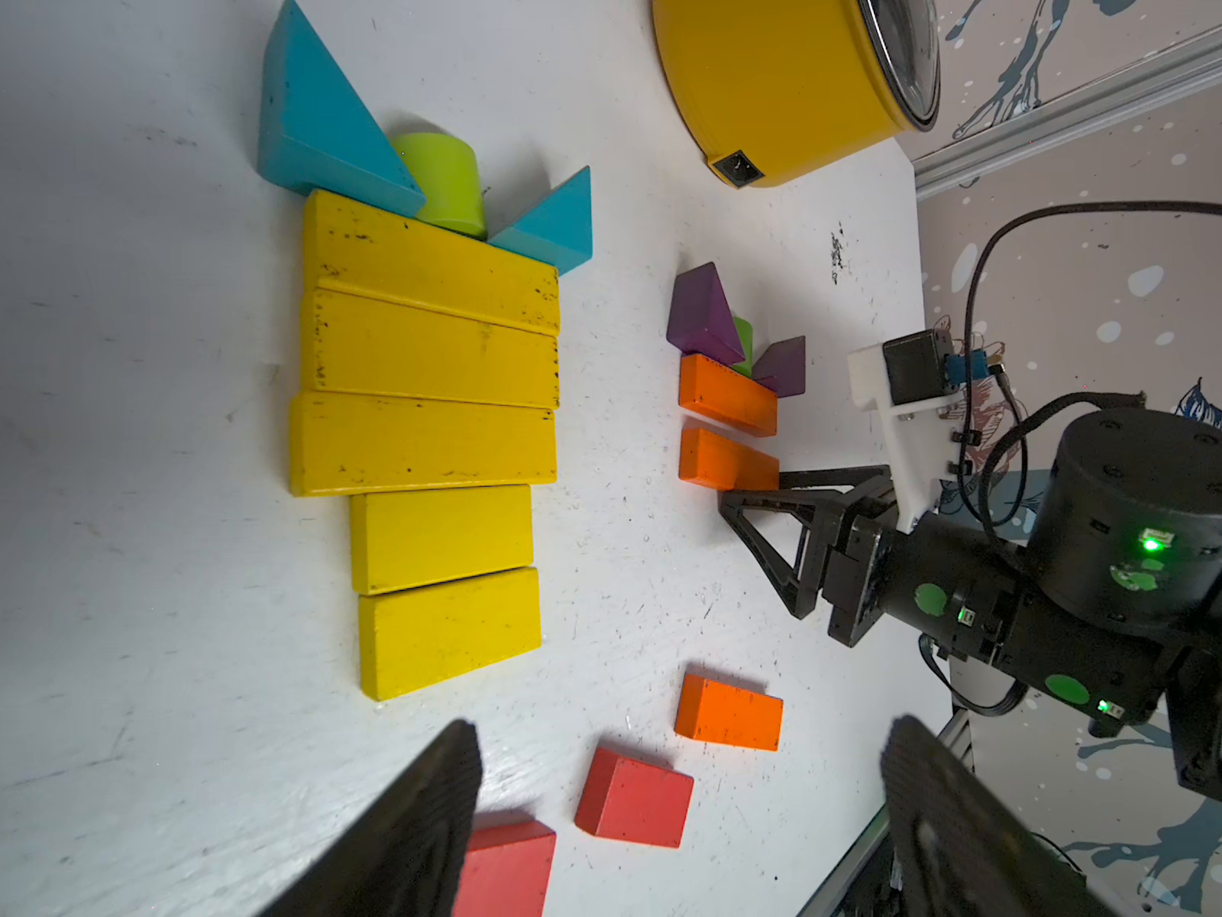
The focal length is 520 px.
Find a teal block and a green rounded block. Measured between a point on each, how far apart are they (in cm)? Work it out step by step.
Teal block: pixel (324, 144), depth ≈ 14.9 cm
Green rounded block: pixel (441, 163), depth ≈ 18.9 cm
Offset across the image ≈ 2.2 cm
Depth offset = 18.9 - 14.9 = 4.0 cm
Total distance = sqrt(offset across the image^2 + depth offset^2) = sqrt(2.2^2 + 4.0^2) = 4.6 cm
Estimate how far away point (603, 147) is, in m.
0.276
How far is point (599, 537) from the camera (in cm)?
25.2
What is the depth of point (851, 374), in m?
0.266
